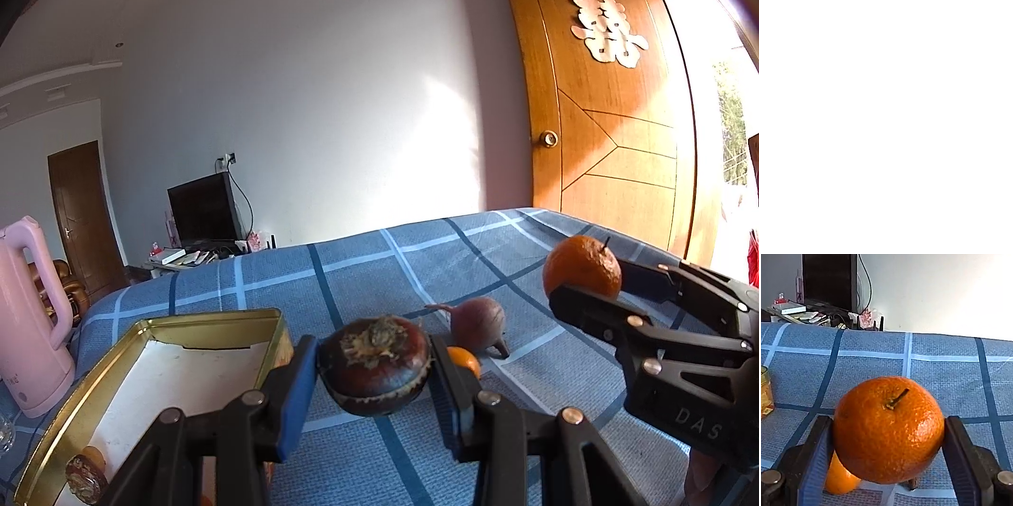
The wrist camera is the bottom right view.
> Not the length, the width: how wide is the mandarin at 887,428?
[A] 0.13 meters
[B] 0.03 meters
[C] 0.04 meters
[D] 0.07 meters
C
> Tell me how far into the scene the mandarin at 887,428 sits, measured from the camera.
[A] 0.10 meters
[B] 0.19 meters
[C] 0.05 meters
A
